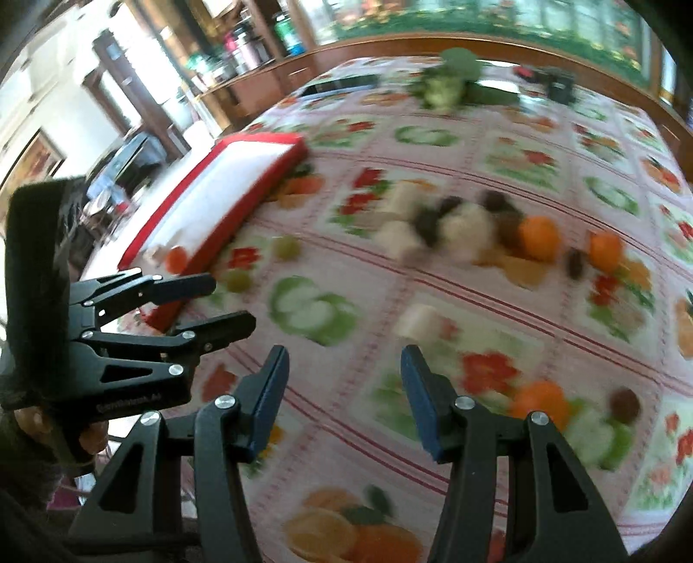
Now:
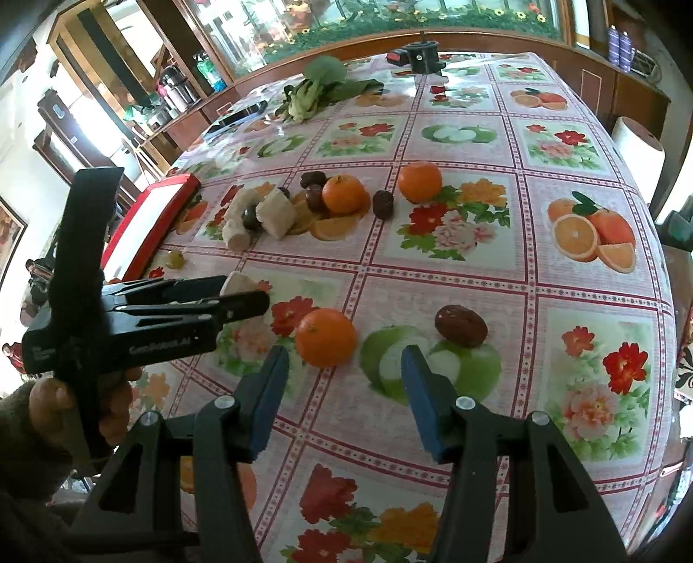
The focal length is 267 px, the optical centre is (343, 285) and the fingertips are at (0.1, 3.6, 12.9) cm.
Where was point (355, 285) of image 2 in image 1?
[553, 350]
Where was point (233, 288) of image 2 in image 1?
[421, 325]
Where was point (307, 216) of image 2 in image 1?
[493, 246]
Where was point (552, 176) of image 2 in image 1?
[676, 270]
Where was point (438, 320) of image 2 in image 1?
[609, 397]
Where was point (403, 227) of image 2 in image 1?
[591, 295]
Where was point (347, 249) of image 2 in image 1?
[542, 304]
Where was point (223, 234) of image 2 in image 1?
[380, 235]
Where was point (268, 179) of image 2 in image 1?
[423, 175]
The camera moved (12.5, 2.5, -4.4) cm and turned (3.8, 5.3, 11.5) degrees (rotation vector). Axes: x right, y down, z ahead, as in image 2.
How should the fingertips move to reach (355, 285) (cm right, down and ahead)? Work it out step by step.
Match in image 1: (553, 350)
Lens distortion: too large to triangulate
Estimated depth ≈ 18.8 cm
Right of the camera = (x - centre x) × depth / focal length = (355 - 343) × 18.8 / 267 = 0.8 cm
Down from the camera = (y - centre y) × depth / focal length = (285 - 285) × 18.8 / 267 = 0.0 cm
From the fingertips = (right, down, depth) - fingertips = (0.8, 0.0, 18.8) - (0.1, 3.6, 12.9) = (0.7, -3.6, 5.9) cm
Is that point where the fingertips would close? no
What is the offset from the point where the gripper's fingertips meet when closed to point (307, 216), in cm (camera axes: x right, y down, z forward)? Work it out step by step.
Match in image 1: (493, 246)
Lens distortion: too large to triangulate
Estimated depth ≈ 24.0 cm
Right of the camera ≈ -3.3 cm
Down from the camera ≈ -6.4 cm
From the fingertips = (right, down, depth) - fingertips = (-3.3, -6.4, 24.0) - (0.1, 3.6, 12.9) = (-3.4, -10.0, 11.1) cm
Is that point where the fingertips would close? no
